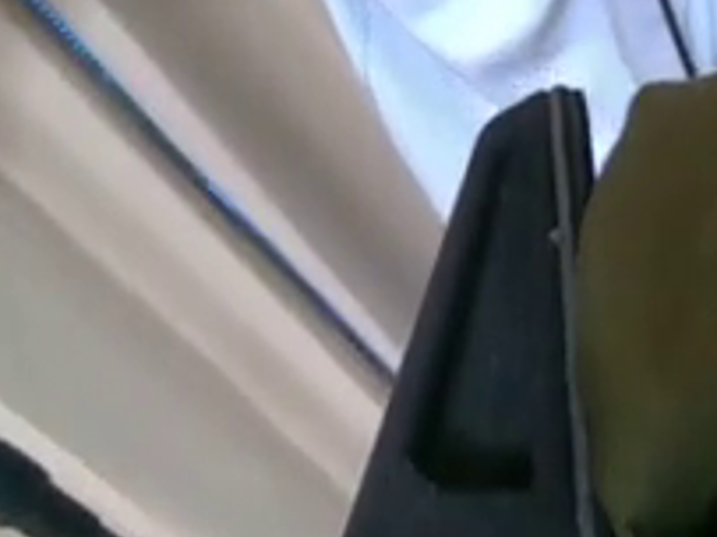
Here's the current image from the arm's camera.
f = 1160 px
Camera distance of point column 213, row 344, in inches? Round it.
about 38 in

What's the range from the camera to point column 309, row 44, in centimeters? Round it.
about 80 cm

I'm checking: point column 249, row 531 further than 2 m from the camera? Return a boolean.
false

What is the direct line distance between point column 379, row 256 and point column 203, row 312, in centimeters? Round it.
about 15 cm

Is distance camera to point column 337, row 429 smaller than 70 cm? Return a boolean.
false

